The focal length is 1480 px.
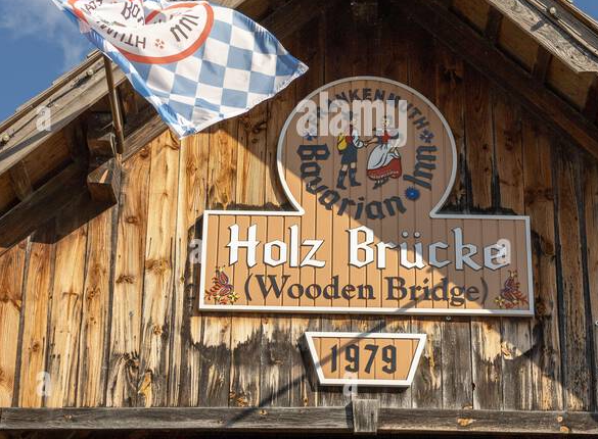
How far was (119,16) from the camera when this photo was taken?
396 inches

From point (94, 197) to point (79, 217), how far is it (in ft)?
0.61

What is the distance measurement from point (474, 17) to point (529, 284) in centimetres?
227

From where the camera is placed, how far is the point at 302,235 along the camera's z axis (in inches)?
421

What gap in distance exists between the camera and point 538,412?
33.3 ft

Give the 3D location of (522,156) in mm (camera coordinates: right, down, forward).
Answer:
(1685, -473, 11070)

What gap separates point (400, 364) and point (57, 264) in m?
2.56

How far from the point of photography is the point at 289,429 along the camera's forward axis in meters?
10.2

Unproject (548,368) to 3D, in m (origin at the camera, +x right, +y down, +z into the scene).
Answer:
(1.74, 1.04, 10.32)

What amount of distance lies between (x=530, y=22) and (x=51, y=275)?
3921 mm

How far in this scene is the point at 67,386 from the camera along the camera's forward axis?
33.8 ft

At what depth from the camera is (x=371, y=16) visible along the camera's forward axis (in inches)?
458

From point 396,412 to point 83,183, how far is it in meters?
2.88

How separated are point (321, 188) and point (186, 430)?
1.99m

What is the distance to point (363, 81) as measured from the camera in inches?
449

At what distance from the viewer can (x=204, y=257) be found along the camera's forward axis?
1064 cm

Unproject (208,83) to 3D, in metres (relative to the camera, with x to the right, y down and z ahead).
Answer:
(-0.62, -0.93, 10.10)

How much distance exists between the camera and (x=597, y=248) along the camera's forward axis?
35.2 feet
